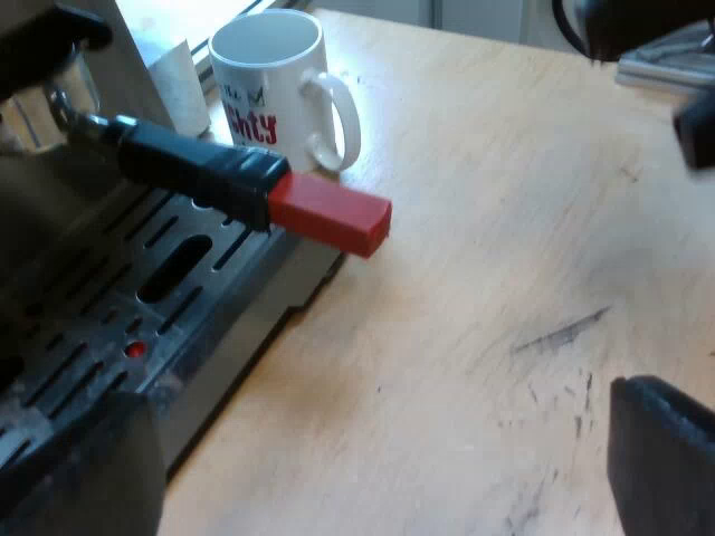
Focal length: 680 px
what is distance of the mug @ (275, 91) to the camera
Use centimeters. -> That's 46.2 centimeters.
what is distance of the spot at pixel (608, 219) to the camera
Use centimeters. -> That's 46.3 centimeters.
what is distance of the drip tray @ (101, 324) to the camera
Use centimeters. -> That's 35.3 centimeters.
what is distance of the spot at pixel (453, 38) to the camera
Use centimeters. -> That's 64.5 centimeters.
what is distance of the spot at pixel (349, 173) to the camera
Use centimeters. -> That's 51.7 centimeters.
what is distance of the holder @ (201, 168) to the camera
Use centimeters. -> That's 27.2 centimeters.
